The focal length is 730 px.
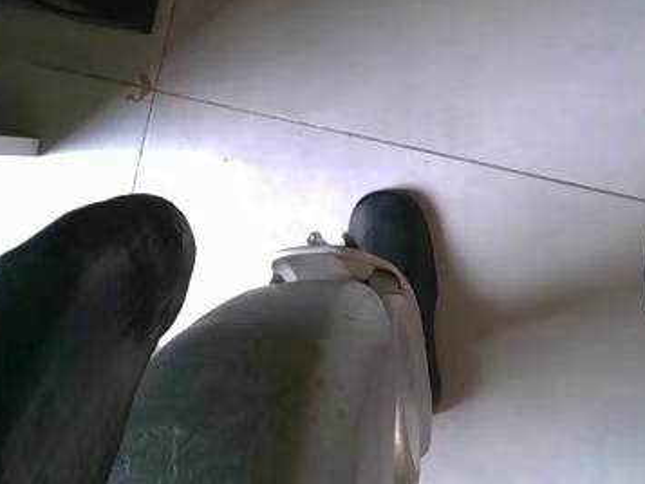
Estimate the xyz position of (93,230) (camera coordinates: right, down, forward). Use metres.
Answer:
(-0.025, -0.001, 0.081)

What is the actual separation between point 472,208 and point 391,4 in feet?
0.617

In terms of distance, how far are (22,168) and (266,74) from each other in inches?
10.41

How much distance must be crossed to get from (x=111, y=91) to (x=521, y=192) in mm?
386

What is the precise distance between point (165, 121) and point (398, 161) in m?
0.221

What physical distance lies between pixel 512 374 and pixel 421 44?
289 mm

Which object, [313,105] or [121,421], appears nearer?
[121,421]

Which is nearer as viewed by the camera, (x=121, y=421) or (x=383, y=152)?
(x=121, y=421)

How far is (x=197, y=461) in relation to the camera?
13.2cm

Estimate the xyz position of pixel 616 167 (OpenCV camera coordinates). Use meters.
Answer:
(0.239, -0.061, 0.580)

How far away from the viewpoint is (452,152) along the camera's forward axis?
61.1 cm

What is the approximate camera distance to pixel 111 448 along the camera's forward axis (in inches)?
3.19

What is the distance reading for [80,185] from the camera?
0.705 m

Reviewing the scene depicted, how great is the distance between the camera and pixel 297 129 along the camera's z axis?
2.115 ft

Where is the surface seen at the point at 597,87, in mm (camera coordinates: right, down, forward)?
(225, -126, 580)

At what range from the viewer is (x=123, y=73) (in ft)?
2.217

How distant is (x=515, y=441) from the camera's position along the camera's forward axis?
2.036 ft

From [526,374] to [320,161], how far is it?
25.2cm

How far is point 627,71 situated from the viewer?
1.880 ft

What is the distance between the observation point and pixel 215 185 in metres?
0.672

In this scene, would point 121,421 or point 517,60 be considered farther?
point 517,60
